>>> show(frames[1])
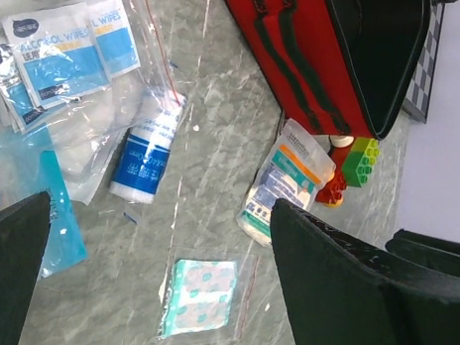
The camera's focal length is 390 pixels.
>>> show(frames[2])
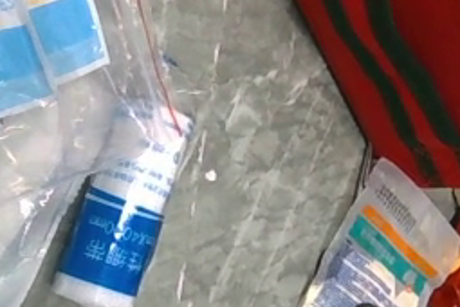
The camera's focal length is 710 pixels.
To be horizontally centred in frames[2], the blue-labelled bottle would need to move right.
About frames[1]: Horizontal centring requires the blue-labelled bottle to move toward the right.
